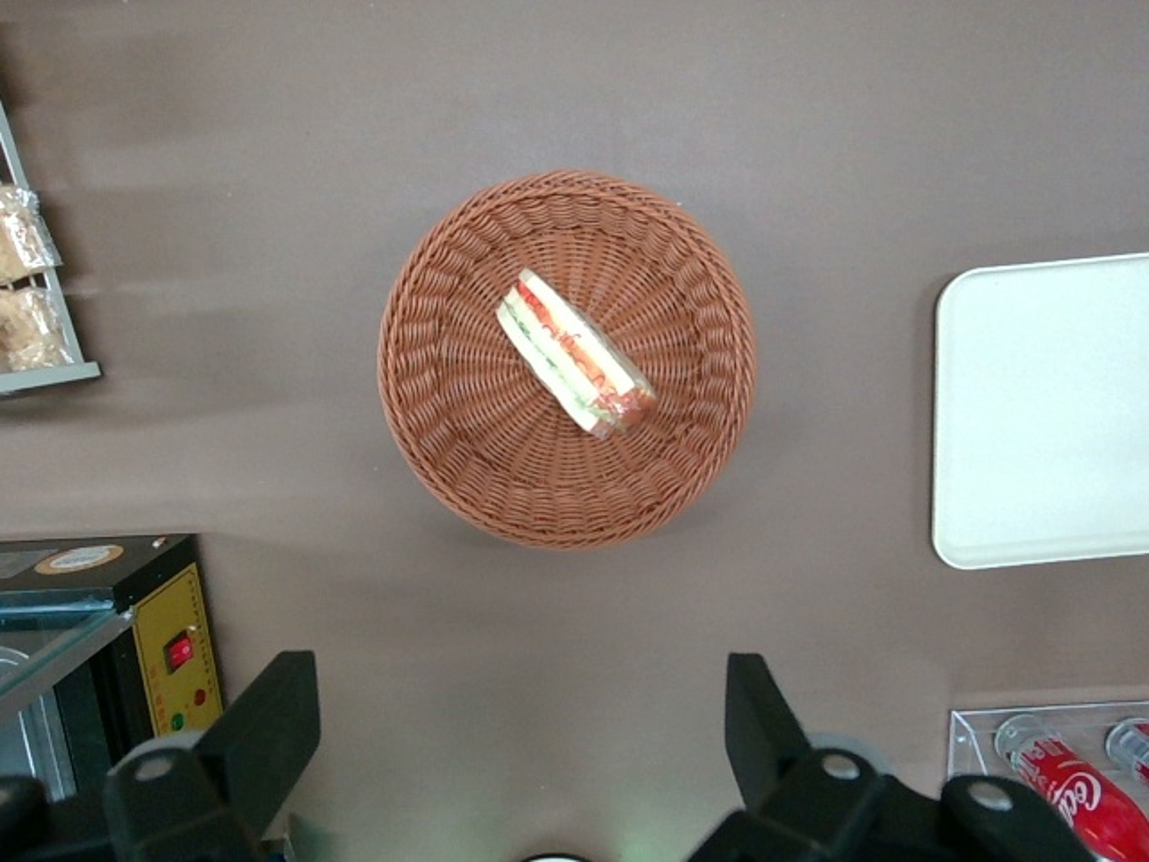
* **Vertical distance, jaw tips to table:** 448 mm
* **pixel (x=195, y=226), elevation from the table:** 0 mm
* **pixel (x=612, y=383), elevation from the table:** 125 mm
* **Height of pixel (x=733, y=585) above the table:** 0 mm
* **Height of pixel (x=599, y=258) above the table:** 15 mm
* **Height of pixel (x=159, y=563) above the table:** 61 mm
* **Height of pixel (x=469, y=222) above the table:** 57 mm
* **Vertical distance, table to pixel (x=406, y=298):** 56 mm
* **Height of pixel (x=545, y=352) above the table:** 88 mm
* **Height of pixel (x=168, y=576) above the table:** 54 mm
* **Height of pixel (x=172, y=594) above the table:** 50 mm
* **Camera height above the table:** 596 mm
